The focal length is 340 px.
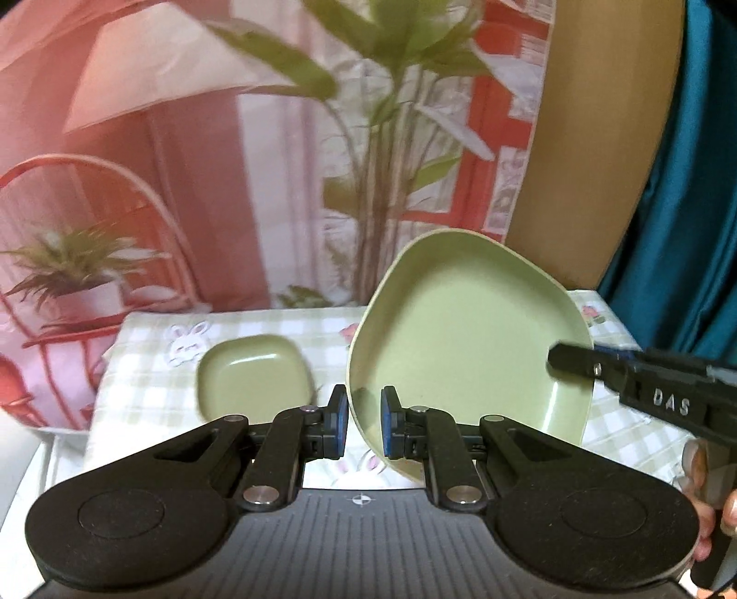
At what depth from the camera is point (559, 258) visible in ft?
1.899

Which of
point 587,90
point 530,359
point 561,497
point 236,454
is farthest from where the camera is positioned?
point 587,90

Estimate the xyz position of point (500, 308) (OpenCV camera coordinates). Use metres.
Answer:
(0.075, -0.002, 0.178)

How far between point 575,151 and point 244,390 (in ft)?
2.020

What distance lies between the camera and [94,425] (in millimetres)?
352

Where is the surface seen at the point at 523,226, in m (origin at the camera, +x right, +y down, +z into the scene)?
(0.273, -0.143, 0.524)

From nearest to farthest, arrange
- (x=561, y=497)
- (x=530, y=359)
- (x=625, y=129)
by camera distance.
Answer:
(x=561, y=497) < (x=530, y=359) < (x=625, y=129)

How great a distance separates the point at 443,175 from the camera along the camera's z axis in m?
0.441

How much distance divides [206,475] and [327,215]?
1.440ft

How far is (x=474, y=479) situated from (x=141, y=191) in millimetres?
476

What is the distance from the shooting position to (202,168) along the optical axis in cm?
37.2

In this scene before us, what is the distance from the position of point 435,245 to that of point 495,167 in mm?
347

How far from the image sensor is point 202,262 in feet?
1.605

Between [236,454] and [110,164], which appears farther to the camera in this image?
[110,164]

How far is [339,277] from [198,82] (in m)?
0.368

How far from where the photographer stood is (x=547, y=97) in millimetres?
378

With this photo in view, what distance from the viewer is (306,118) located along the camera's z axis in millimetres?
357

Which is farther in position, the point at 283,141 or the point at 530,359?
the point at 283,141

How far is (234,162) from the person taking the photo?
37.9 cm

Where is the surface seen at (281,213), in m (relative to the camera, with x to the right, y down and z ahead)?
(-0.111, -0.134, 0.453)

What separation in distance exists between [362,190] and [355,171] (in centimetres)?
3.1

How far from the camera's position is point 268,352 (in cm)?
46.1

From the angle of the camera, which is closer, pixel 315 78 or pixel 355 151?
pixel 315 78
